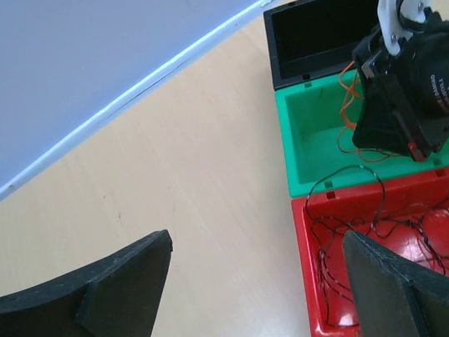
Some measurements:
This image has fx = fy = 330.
Which half, bottom or top, does the glossy red bin at 410,196 occupy after the frame is given a three-quarter turn anticlockwise?
Answer: bottom
To set a sponge in the opposite half of the image from the part of the glossy red bin at 410,196, should the robot put it in the left or right half?
Answer: left
